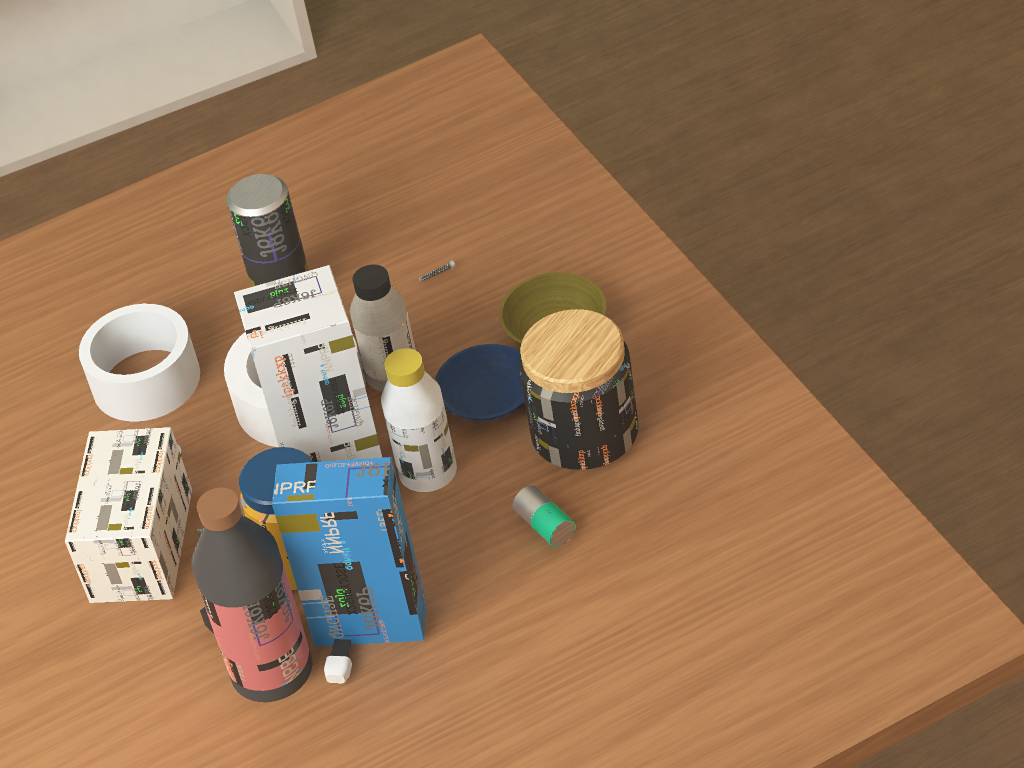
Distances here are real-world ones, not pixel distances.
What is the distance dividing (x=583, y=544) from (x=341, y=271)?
0.402 m

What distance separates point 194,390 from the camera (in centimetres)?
205.6

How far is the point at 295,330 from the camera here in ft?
5.918

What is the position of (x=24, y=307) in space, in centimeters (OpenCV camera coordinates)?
(-44.3, -6.9, 215.8)

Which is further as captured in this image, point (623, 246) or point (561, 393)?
point (623, 246)

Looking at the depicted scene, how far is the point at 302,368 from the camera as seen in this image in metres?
1.825

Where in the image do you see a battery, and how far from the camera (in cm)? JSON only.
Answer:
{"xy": [544, 516], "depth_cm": 187.5}

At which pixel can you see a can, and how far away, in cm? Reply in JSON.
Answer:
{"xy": [266, 229], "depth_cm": 201.9}

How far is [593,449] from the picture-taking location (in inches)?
75.33

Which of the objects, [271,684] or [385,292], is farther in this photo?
[385,292]

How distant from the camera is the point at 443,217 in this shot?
2171 mm

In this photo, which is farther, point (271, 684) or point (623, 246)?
point (623, 246)

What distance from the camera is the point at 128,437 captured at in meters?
1.917

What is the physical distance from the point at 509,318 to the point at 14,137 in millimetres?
1791

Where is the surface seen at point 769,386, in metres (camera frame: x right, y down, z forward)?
(0.214, 0.002, 1.976)

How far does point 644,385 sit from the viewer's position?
199.4 cm

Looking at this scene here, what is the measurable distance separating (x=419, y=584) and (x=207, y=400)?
31.9 centimetres

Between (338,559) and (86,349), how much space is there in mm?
395

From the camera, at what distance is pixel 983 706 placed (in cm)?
272.1
